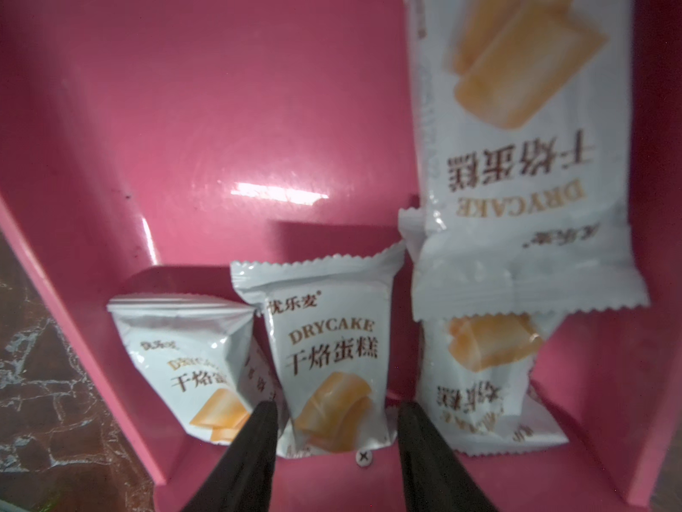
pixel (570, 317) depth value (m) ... 0.092
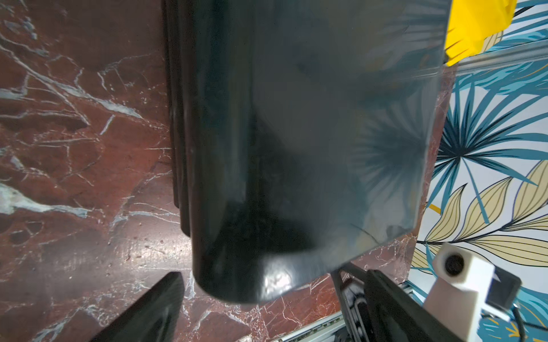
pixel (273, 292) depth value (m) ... 0.093
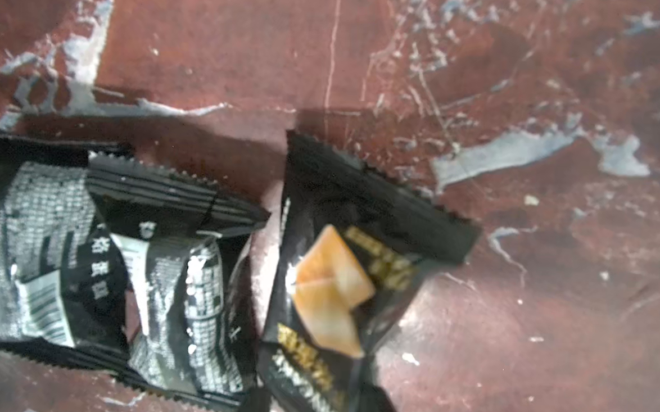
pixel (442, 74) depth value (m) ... 0.096
